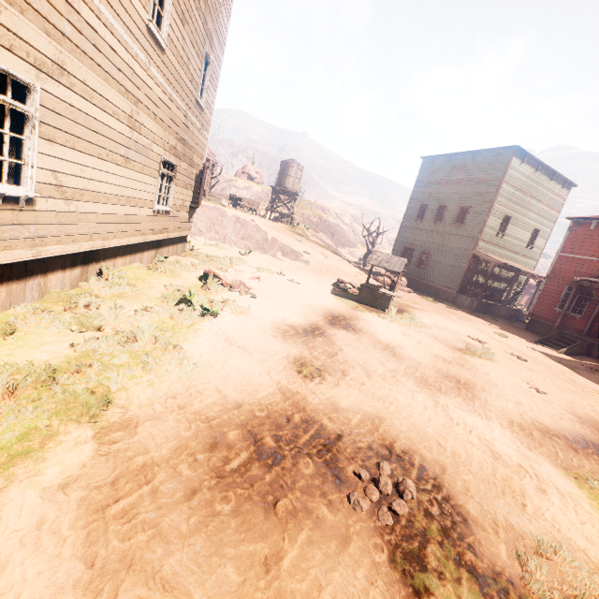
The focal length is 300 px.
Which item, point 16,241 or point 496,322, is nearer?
point 16,241

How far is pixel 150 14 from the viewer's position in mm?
6332

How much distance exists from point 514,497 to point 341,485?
7.64ft

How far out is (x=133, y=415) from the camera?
334 cm

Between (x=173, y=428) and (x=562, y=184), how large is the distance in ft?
101

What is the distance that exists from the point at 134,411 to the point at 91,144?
16.7ft

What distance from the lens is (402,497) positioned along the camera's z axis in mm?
3223

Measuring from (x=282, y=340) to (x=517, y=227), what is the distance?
932 inches

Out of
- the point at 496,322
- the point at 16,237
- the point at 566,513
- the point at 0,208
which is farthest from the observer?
the point at 496,322

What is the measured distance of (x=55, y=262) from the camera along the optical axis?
554 cm

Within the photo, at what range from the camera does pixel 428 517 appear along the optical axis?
3.10 meters

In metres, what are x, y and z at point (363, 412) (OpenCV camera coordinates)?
(1.01, 1.77, 4.70)

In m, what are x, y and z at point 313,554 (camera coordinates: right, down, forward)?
(0.11, 2.07, 2.43)

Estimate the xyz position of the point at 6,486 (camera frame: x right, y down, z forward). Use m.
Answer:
(-2.25, 1.43, 2.30)

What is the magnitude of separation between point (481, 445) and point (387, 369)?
2.31m

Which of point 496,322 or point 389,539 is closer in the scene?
point 389,539

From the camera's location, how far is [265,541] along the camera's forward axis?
95.5 inches

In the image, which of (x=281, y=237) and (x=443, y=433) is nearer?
(x=443, y=433)

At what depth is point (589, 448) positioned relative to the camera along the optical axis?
5.37m

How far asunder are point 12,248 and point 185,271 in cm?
583

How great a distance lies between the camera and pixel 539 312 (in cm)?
1838

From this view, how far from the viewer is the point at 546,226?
77.6ft

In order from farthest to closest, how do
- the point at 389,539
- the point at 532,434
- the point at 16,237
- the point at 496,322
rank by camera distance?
the point at 496,322 → the point at 532,434 → the point at 16,237 → the point at 389,539
